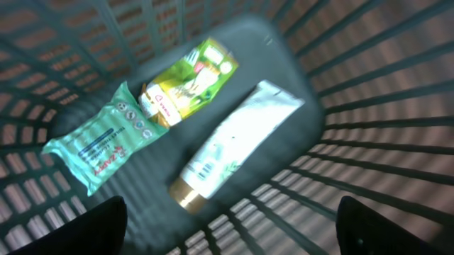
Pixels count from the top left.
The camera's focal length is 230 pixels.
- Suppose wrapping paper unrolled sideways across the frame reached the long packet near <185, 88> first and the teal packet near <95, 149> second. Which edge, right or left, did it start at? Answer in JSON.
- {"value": "right"}
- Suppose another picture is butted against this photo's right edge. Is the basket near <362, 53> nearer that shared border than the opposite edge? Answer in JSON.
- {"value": "yes"}
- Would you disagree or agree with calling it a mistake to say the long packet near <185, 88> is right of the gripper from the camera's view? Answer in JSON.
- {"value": "agree"}
